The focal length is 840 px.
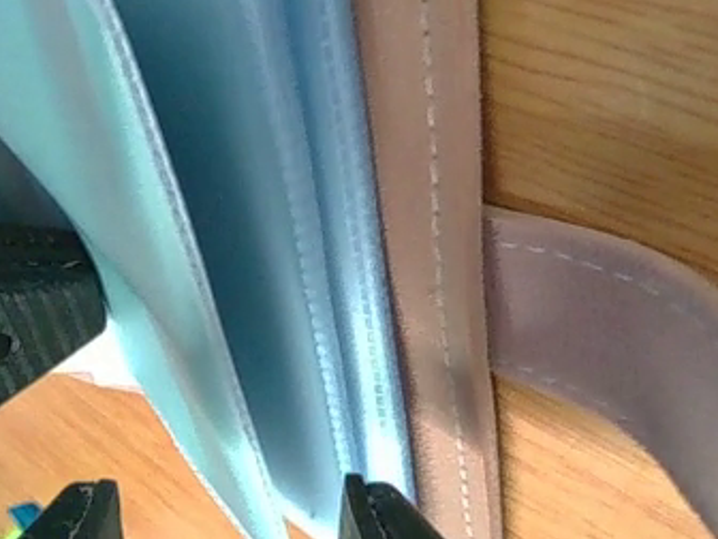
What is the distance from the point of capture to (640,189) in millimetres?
74

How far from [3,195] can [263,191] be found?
0.216 ft

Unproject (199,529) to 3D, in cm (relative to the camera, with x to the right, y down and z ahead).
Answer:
(-3.6, 5.8, 18.9)

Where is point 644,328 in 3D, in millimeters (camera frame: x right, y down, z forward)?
(25, 5, 80)

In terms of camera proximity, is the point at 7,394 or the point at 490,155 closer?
the point at 490,155

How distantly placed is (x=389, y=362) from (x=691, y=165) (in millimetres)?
39

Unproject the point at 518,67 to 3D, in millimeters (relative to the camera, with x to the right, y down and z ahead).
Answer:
(13, -17, 73)

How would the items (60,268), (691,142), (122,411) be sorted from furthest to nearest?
1. (122,411)
2. (60,268)
3. (691,142)

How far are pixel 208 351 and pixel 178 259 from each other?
0.51 inches

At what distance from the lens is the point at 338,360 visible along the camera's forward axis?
0.322ft

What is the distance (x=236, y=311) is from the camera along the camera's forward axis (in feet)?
0.333

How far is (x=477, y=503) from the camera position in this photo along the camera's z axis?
0.358 ft

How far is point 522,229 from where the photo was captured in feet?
0.267

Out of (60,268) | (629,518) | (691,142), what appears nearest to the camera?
(691,142)

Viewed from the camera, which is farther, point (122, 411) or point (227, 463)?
point (122, 411)

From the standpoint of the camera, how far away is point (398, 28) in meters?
0.072

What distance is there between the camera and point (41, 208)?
0.419 ft

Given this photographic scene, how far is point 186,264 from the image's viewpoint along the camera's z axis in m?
0.080

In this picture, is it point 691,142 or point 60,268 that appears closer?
point 691,142

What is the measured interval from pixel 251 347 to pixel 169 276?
21 mm

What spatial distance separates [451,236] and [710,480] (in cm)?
3.1

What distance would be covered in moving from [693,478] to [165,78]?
6.2cm

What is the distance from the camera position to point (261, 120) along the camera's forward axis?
3.05 inches
